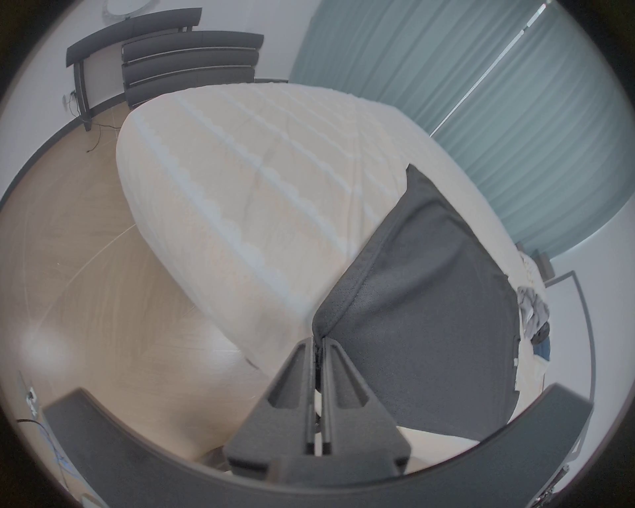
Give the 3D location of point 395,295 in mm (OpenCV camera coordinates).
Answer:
(79, 41, 160)

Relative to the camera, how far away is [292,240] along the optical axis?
0.496ft

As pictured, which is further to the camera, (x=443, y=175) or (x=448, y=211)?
(x=443, y=175)

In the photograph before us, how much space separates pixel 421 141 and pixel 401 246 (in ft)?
2.41

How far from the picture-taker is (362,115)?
40.8 cm

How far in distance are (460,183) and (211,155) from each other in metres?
0.88

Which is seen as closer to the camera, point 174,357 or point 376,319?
point 376,319

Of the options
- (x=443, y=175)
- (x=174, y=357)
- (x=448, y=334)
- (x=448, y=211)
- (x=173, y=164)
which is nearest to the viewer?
(x=173, y=164)

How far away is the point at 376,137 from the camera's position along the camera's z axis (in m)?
0.34

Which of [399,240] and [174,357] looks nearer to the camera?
[399,240]

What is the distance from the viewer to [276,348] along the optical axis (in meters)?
0.12

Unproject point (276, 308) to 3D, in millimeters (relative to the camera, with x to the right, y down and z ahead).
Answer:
(-30, 42, 126)

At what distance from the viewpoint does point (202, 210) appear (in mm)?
131

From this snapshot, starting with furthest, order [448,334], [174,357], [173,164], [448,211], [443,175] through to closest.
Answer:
[443,175] > [174,357] > [448,211] > [448,334] > [173,164]

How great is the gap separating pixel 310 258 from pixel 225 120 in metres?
0.24

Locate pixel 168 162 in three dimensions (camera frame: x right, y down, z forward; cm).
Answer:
(-15.9, -9.8, 13.4)

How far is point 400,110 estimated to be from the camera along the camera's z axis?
1099 mm

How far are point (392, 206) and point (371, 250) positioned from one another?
104mm

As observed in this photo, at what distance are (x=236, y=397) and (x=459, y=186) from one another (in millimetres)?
1041

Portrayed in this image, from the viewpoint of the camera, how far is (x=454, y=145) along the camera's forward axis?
1011mm

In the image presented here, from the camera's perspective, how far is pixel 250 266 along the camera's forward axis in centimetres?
13.0

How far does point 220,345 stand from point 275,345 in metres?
0.42

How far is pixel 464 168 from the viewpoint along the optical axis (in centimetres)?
106.2
